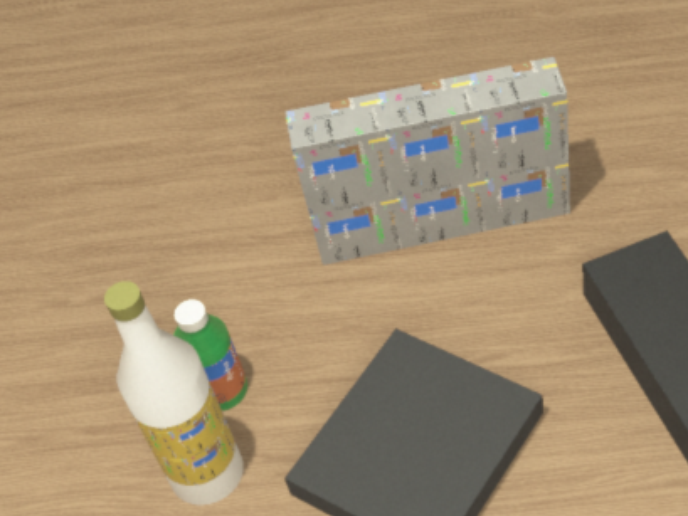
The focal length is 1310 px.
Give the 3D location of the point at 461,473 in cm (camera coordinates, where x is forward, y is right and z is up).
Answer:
(125.8, 11.4, -20.8)

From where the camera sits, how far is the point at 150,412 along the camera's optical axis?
3.895 ft

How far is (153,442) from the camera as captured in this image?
123.8 cm

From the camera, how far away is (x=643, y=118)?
1.557m

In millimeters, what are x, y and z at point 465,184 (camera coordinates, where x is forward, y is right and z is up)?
(1419, 132, 81)

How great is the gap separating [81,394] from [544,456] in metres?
0.502

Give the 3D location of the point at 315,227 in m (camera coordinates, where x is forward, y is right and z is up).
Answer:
(1.439, -0.031, 0.033)

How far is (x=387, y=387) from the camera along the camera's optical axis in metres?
1.332

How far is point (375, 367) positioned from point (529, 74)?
13.52 inches

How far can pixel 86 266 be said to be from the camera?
5.062ft

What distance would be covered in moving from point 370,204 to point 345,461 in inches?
11.55

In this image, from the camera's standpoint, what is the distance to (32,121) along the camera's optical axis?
170.9 cm

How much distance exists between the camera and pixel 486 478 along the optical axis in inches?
49.21

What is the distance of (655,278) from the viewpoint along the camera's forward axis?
4.399 ft

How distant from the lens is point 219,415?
1257 millimetres
